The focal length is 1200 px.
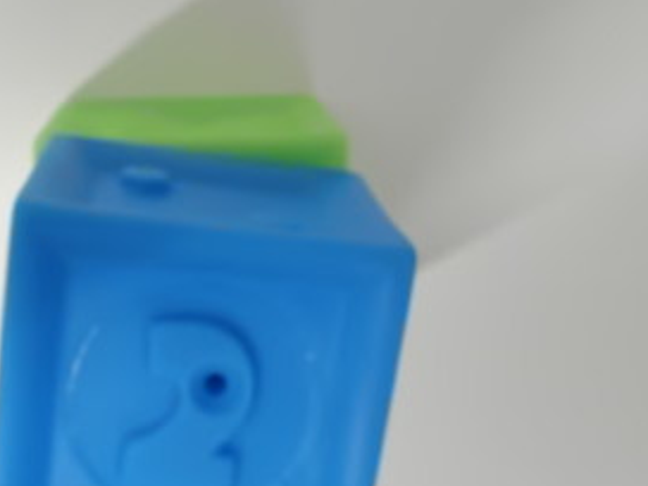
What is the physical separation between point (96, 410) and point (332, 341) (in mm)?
34

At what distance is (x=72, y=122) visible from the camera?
22.2cm

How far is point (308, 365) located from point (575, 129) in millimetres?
122

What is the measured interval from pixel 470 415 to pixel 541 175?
0.186 feet

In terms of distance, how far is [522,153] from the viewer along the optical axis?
266mm

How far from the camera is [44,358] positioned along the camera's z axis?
6.24 inches

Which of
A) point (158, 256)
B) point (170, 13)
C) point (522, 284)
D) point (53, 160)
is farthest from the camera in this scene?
point (522, 284)

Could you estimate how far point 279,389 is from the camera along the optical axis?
0.17 m

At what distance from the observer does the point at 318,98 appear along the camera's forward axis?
25.7 centimetres

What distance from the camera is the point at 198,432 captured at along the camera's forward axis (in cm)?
16.5

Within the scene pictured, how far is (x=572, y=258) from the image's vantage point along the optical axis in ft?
0.90

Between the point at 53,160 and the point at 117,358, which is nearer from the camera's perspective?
the point at 117,358

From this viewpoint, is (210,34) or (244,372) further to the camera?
(210,34)

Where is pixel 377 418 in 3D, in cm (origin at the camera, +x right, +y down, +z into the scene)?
(0.7, 2.4, 16.6)

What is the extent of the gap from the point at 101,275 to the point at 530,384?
5.73 inches

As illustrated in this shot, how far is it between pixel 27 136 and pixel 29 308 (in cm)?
10.5

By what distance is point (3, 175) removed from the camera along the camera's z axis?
0.26 metres

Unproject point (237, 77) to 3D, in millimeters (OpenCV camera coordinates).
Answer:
(-18, -35, 255)

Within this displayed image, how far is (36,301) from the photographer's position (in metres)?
0.16

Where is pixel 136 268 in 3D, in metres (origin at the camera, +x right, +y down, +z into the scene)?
(-0.025, 0.003, 0.158)

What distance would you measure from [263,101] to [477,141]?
0.05 meters

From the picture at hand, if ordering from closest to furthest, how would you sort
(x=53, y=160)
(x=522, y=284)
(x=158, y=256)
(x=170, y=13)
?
(x=158, y=256) < (x=53, y=160) < (x=170, y=13) < (x=522, y=284)

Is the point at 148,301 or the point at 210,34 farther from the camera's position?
the point at 210,34
